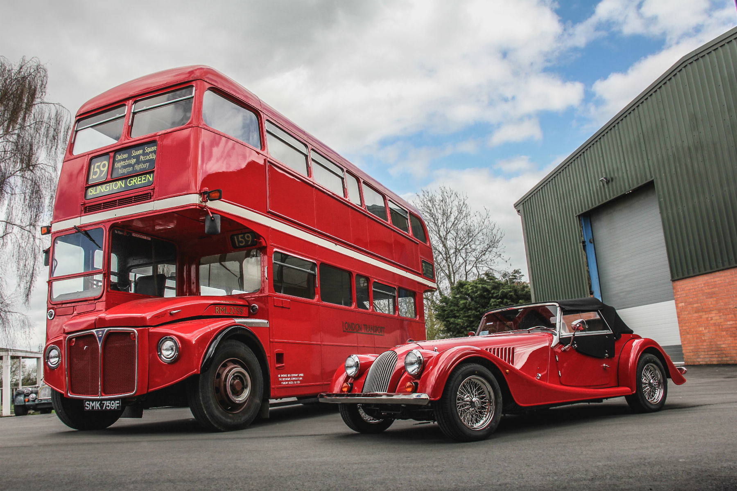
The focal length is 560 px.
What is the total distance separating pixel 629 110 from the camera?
1662 cm

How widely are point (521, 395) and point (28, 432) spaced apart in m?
6.60

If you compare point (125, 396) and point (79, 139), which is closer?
point (125, 396)

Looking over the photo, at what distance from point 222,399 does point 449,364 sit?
9.83ft

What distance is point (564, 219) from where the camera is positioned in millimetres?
20344

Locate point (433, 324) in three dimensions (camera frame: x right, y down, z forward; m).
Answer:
(3.87, 4.69, 33.03)

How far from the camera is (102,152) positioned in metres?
7.23

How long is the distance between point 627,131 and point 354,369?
1445 centimetres

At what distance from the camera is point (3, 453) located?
506 centimetres

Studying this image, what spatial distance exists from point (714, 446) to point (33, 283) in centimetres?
1502

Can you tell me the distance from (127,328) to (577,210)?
16777mm

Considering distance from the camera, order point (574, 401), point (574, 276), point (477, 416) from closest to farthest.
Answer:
point (477, 416) < point (574, 401) < point (574, 276)

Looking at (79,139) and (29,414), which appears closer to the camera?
(79,139)

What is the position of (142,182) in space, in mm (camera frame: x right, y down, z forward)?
(-2773, -772, 6852)

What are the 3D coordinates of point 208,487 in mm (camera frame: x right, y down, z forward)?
(-905, 1373, 3158)

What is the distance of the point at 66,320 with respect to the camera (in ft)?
22.5

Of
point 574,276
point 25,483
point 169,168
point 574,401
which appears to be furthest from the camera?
point 574,276

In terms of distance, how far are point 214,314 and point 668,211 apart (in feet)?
42.6

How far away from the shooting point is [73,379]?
6316 mm

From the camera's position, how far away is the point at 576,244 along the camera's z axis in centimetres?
1962

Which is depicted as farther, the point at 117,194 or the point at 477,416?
the point at 117,194

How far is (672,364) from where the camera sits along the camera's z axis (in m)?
6.81

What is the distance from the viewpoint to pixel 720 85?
13.5 metres
